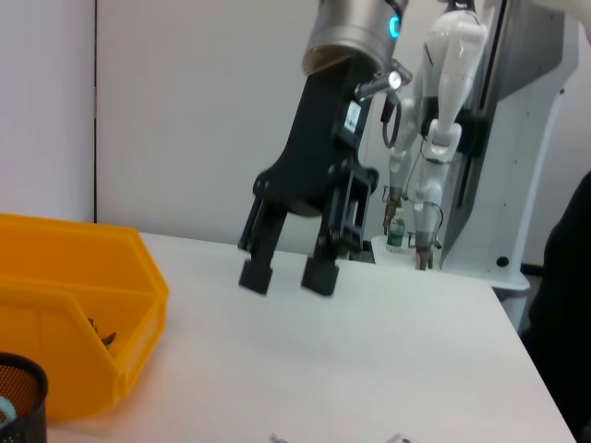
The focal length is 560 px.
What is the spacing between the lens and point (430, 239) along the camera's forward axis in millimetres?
1871

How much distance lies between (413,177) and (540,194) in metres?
1.106

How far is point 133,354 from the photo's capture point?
44.8 centimetres

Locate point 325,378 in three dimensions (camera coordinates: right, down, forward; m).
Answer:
(0.034, 0.147, 0.534)

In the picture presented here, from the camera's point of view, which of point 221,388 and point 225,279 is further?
point 225,279

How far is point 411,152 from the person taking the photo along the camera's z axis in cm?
230.8

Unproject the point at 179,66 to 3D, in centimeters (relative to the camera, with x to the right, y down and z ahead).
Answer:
(-15.2, -21.9, 78.5)

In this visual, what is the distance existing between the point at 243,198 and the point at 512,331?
0.406 m

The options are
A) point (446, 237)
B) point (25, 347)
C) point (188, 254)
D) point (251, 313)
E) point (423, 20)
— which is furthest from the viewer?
point (423, 20)

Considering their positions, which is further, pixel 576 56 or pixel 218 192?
pixel 576 56

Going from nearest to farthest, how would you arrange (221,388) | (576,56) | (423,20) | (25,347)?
1. (25,347)
2. (221,388)
3. (576,56)
4. (423,20)

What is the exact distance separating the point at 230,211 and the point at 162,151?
0.132 metres

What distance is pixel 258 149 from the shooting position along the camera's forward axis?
0.811 m

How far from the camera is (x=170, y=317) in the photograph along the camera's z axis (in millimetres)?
611

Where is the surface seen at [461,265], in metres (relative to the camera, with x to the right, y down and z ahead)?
(0.637, 0.153, 2.095)

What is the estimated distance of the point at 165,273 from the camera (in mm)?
714

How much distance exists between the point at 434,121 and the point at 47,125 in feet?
4.543

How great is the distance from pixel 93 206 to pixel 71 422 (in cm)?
48.3

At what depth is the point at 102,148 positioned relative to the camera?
84.0 centimetres

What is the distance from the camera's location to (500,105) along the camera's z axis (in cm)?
187.9

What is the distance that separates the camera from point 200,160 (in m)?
0.826

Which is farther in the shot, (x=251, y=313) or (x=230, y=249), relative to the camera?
(x=230, y=249)

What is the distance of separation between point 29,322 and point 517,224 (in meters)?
1.896
